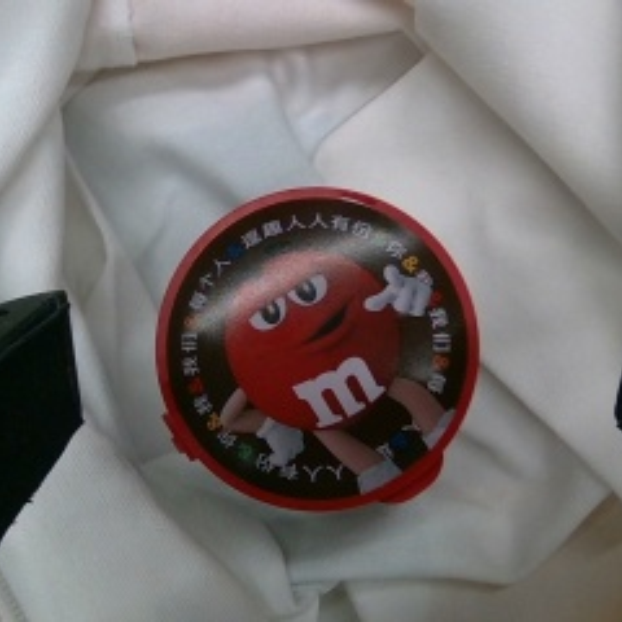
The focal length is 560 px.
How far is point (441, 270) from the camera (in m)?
0.110
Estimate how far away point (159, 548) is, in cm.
12.5
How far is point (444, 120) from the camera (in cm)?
18.7
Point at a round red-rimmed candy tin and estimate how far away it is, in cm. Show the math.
Position in the image: (320, 333)
Opposite edges: (317, 187), (317, 509)
Apparent size = 509 - 187 = 322 px
Actual size ≈ 6.3 cm
Depth = focal length × actual size / apparent size = 560 × 6.3 / 322 = 11.0 cm
